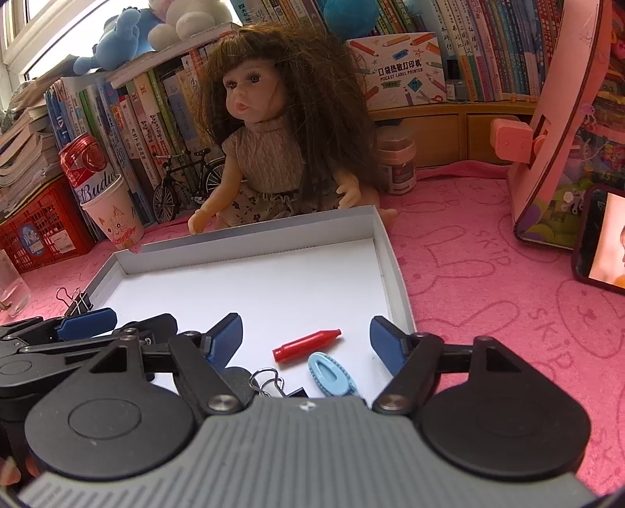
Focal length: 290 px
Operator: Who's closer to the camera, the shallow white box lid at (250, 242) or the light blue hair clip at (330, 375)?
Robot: light blue hair clip
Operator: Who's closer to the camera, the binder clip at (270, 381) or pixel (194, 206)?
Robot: binder clip at (270, 381)
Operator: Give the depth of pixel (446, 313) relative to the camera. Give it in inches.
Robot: 7.1
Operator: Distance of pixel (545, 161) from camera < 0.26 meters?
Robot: yes
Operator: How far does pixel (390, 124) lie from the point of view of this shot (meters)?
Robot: 0.323
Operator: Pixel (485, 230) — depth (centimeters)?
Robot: 23.8
